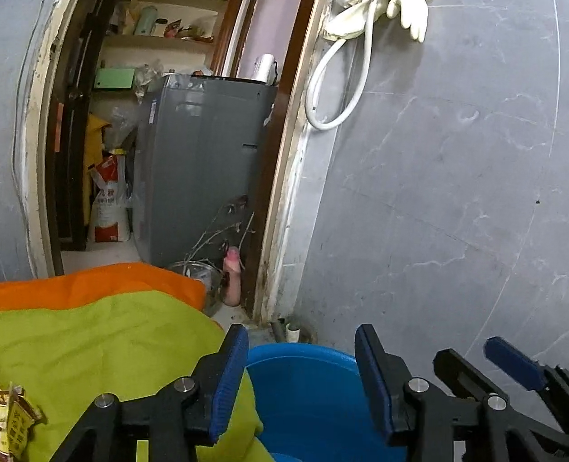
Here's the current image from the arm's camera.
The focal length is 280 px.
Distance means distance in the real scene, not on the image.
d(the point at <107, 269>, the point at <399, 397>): 12 inches
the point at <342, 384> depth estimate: 14 inches
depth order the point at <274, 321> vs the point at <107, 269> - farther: the point at <274, 321>
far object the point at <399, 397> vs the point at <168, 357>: the point at <168, 357>
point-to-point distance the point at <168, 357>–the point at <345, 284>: 27 inches
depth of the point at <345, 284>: 31 inches
